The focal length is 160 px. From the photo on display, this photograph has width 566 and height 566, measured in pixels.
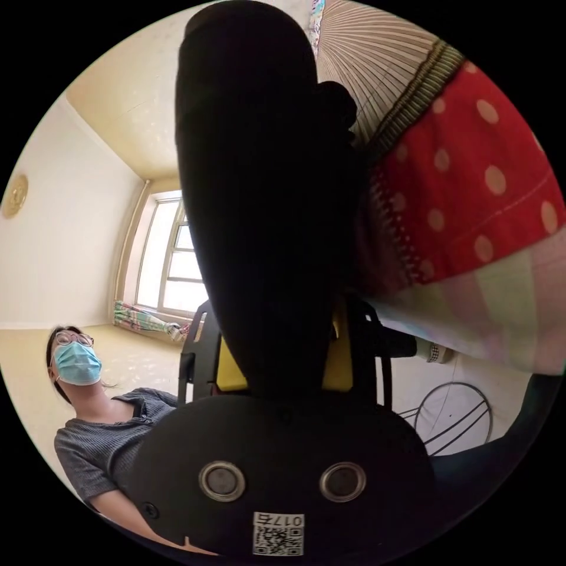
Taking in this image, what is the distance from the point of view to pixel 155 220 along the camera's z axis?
1.879m

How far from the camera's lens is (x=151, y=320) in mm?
1449

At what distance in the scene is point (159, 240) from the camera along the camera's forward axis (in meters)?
1.854

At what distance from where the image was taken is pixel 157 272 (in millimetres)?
1824

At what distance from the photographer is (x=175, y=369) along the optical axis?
1028mm

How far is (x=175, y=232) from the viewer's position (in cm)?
182.7

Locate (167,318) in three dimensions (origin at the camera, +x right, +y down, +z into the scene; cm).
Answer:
(-132.7, 32.6, 159.2)

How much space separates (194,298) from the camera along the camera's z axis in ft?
5.852

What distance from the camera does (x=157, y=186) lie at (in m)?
1.663

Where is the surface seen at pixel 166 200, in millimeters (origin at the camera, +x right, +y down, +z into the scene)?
(-1715, -1301, 1852)

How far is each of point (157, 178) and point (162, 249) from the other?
1.113 metres

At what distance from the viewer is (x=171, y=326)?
1.468m

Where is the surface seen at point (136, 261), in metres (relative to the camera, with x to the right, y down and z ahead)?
(-2.041, -0.384, 1.731)
